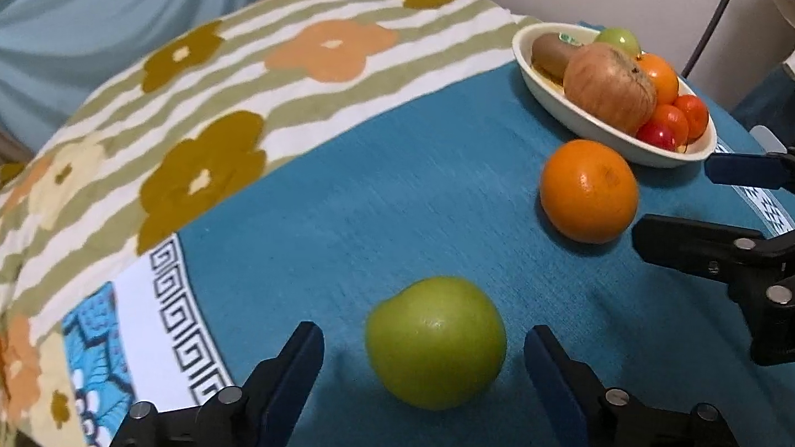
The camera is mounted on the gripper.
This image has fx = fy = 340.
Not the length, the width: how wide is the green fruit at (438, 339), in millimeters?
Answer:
48 millimeters.
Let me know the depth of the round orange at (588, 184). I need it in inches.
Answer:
5.9 inches.
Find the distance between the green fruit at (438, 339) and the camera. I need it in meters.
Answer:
0.104 meters.
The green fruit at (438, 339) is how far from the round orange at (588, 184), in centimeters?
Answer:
10.6 centimeters.
